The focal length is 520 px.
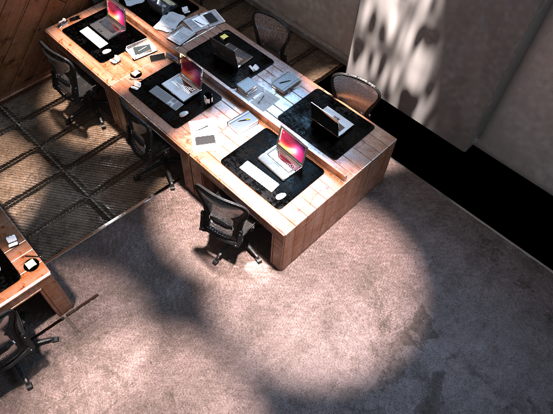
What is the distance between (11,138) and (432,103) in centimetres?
511

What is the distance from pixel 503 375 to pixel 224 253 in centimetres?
295

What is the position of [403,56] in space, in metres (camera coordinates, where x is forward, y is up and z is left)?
(6.07, 1.77, -1.50)

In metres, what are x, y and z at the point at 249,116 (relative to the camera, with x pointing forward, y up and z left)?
(5.55, 0.97, 0.29)

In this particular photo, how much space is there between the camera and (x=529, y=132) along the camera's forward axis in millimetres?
5847

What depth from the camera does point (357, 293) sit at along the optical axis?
530 cm

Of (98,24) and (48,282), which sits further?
(98,24)

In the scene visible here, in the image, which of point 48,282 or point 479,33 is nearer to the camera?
point 48,282

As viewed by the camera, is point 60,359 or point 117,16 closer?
point 60,359

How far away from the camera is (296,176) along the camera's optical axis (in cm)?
518

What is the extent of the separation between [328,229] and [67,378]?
9.77 feet

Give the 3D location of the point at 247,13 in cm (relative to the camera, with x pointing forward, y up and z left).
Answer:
(784, 295, 45)

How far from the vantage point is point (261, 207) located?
496cm

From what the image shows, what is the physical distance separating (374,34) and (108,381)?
4.78m

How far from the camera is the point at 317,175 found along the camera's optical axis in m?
5.20

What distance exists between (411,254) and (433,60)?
219 centimetres

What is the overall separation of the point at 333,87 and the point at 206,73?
1.45 meters

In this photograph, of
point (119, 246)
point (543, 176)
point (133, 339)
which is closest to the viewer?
point (133, 339)

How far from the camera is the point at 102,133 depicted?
21.0 ft

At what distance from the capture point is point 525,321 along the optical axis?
521 centimetres

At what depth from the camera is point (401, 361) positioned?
4.92 m

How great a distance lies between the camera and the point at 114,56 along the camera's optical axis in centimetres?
602

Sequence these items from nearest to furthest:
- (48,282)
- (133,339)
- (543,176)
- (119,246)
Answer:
1. (48,282)
2. (133,339)
3. (119,246)
4. (543,176)
